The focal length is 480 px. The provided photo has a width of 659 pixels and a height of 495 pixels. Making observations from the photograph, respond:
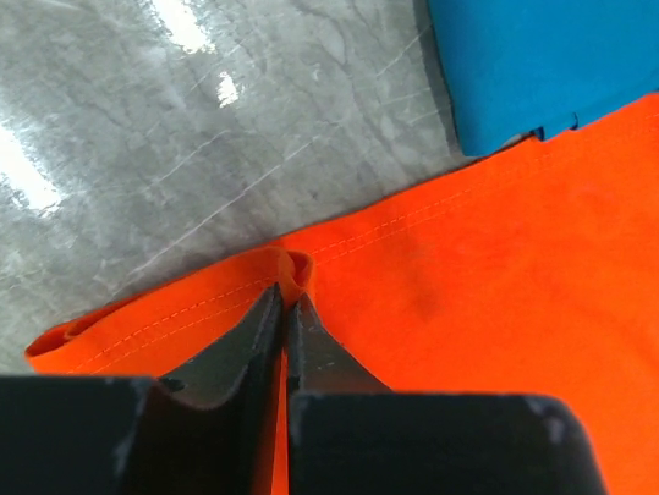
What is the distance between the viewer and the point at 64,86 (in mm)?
154

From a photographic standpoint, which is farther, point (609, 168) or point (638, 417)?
point (638, 417)

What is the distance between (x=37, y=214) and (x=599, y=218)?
0.239 metres

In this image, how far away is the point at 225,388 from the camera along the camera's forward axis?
75mm

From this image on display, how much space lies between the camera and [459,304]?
8.86 inches

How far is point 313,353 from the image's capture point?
9.4 cm

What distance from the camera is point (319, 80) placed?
0.585 feet

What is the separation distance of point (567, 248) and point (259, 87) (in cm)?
16.1

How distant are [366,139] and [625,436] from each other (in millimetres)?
248

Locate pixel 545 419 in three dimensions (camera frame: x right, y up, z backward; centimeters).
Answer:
(1.5, -1.2, -3.4)

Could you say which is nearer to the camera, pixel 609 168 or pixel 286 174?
pixel 286 174

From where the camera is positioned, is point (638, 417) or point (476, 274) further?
point (638, 417)

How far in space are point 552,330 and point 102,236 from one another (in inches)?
8.50

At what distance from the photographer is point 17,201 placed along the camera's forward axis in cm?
16.0

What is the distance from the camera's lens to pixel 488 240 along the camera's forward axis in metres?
0.217

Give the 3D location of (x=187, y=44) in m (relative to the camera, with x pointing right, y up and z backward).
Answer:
(-0.049, 0.070, -0.161)

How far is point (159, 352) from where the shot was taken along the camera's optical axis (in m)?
0.180

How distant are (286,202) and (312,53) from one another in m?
0.056

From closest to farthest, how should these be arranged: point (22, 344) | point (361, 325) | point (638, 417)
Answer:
point (22, 344) < point (361, 325) < point (638, 417)

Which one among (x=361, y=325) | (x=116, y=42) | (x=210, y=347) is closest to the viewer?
(x=210, y=347)

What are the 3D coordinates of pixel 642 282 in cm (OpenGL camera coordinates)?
(16.2, -1.8, -25.4)

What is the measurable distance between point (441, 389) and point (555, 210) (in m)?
0.100

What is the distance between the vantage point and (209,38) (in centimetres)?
16.3
